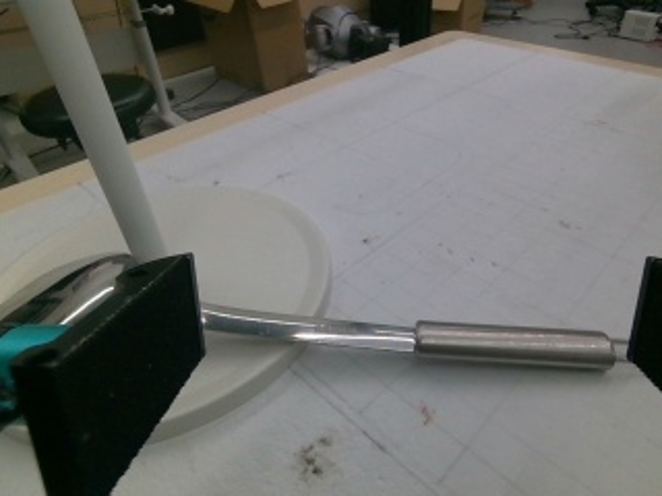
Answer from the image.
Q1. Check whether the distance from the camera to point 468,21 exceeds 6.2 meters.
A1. nope

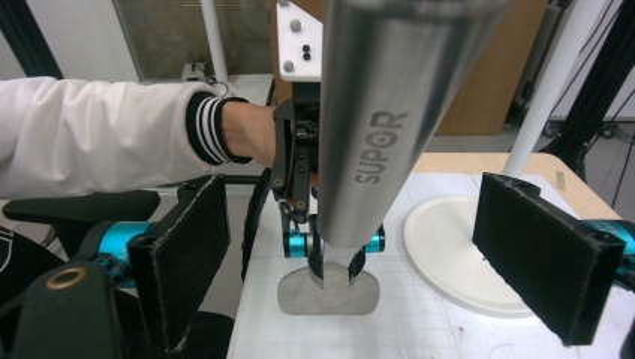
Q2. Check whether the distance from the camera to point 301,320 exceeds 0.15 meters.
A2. yep

